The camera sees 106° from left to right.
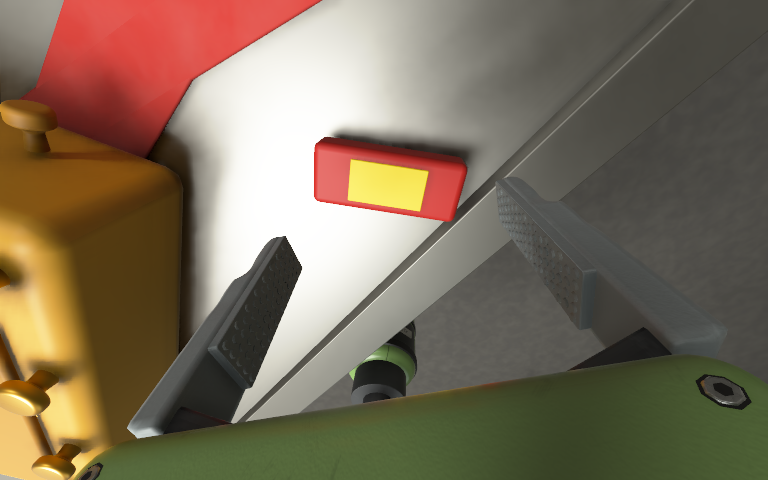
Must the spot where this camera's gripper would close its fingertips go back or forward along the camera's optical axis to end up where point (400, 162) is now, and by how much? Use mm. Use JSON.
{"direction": "forward", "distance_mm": 74}

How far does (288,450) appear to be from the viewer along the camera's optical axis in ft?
0.14

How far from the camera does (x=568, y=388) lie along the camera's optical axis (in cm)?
4.0

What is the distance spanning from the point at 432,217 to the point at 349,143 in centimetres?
8.9

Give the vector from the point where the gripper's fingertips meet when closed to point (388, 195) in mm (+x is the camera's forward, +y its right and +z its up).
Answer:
(85, 0, 30)

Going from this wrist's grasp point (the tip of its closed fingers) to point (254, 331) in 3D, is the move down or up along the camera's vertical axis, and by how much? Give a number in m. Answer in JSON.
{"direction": "down", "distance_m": 0.040}

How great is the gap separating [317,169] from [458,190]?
11.2cm

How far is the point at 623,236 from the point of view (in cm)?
107.0

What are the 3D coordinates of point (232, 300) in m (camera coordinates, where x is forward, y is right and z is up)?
(0.108, -0.056, -0.022)

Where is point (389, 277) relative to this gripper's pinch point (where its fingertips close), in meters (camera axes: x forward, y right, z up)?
(0.157, 0.003, -0.045)

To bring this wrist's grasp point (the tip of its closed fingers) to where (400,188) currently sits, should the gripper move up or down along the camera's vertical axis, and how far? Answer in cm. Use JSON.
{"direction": "up", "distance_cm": 3.5}

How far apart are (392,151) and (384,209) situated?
0.05 meters

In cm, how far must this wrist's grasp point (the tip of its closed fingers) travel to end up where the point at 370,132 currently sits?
12.5

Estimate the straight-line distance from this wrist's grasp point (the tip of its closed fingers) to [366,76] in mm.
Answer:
140

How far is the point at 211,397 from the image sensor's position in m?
0.09

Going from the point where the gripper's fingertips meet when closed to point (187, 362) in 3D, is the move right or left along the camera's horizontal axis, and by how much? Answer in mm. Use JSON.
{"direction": "left", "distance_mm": 61}

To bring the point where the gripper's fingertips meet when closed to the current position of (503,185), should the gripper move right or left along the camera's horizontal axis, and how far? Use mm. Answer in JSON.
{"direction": "right", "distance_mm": 49}

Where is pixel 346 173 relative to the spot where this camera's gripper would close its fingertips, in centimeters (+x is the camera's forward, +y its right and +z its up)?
(8.1, -3.2, 4.6)

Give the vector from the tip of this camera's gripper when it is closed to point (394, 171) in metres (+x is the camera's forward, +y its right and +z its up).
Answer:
(0.075, 0.005, 0.046)

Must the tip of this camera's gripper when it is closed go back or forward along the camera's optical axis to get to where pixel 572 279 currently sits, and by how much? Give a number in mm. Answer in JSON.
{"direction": "back", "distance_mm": 66}
